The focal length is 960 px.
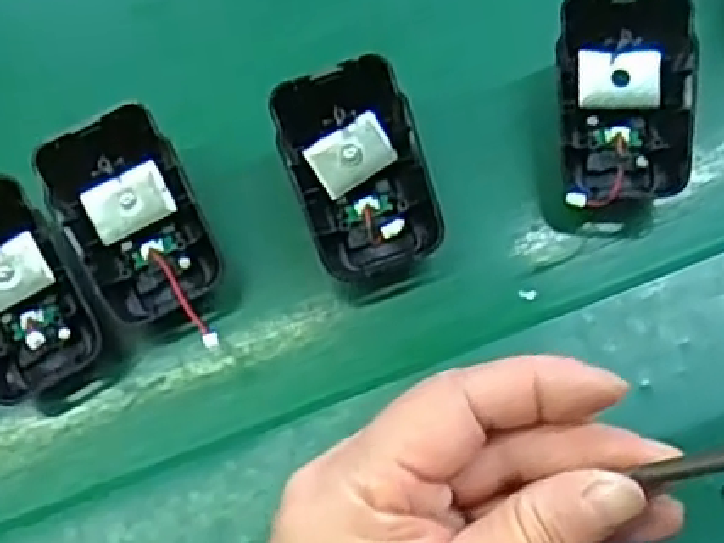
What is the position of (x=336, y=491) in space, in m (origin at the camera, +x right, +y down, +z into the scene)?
(-0.006, 0.048, 0.209)

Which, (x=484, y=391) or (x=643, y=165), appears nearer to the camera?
(x=484, y=391)

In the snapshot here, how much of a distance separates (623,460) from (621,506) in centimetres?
1.3

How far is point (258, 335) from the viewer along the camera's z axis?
33.6 centimetres

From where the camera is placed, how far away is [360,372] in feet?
1.088

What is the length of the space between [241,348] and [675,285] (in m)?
0.149

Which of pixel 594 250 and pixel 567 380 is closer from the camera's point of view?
pixel 567 380

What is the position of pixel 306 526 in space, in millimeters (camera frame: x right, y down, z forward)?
(-12, 56, 212)

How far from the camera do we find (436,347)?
335mm

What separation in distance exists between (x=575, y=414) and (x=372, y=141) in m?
0.143

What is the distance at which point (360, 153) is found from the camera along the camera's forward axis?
331 mm

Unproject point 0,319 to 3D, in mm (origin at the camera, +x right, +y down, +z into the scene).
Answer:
(-124, 17, 329)

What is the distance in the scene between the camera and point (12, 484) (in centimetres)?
32.6

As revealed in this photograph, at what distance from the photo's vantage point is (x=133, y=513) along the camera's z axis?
0.313 meters

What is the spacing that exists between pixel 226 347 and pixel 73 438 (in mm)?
61

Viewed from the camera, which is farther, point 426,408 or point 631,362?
point 631,362

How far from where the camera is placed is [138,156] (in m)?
0.328

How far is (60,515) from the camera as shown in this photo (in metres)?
0.313

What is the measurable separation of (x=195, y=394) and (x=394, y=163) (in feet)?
0.345

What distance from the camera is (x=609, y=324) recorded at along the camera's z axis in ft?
1.070

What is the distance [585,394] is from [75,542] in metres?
0.181
